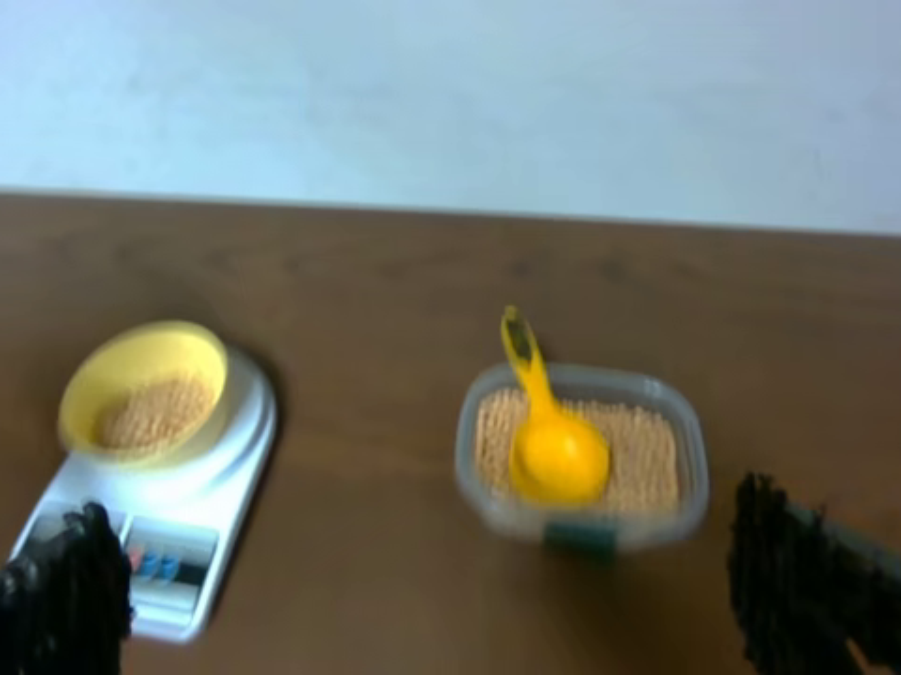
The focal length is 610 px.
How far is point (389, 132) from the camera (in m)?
0.640
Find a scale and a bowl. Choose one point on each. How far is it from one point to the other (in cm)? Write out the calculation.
Scale: pixel (179, 505), depth ~ 44.4 cm
Bowl: pixel (166, 349), depth ~ 47.9 cm
Gap in the image plane ~ 11.5 cm
Depth gap = 47.9 - 44.4 = 3.5 cm
Straight-line distance = sqrt(gap in the image plane**2 + depth gap**2) = sqrt(11.5**2 + 3.5**2) = 12.0 cm
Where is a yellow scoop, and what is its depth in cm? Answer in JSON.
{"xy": [558, 450], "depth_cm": 40.9}
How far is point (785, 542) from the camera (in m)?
0.079
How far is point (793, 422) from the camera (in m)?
0.484
